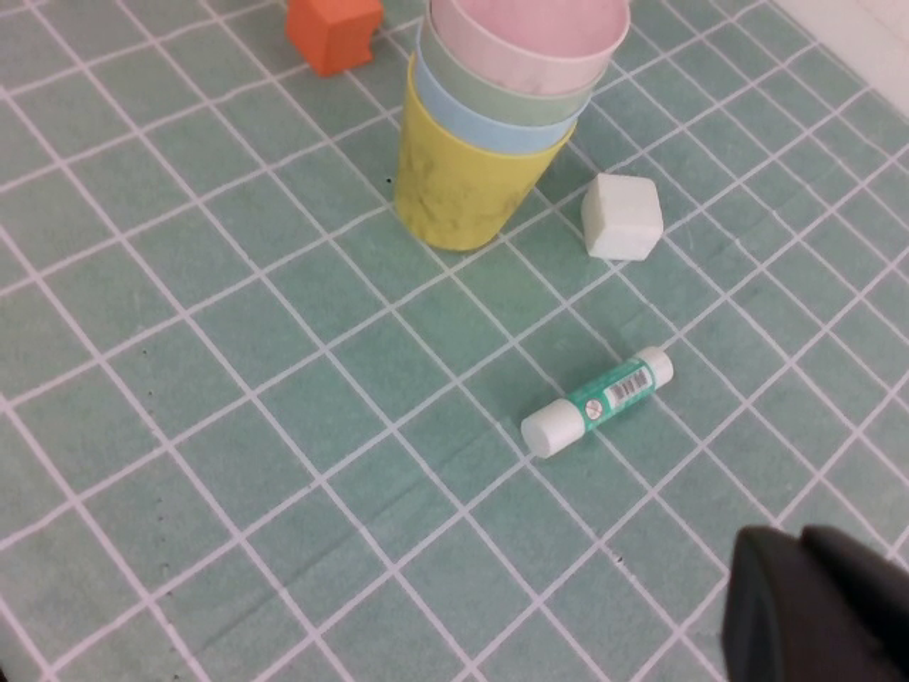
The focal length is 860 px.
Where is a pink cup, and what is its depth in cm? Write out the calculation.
Location: (529, 46)
Edge pixels: (448, 47), (615, 47)
Apparent size = 615 - 448 = 167 px
Actual size ≈ 6.2 cm
Depth = focal length × actual size / apparent size = 860 × 6.2 / 167 = 31.9 cm
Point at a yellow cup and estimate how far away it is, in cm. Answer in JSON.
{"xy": [459, 192], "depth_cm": 38.1}
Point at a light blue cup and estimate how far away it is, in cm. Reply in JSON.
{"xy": [487, 134], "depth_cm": 34.6}
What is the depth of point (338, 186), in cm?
43.9
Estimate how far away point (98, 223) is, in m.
0.393
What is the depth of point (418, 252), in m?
0.432
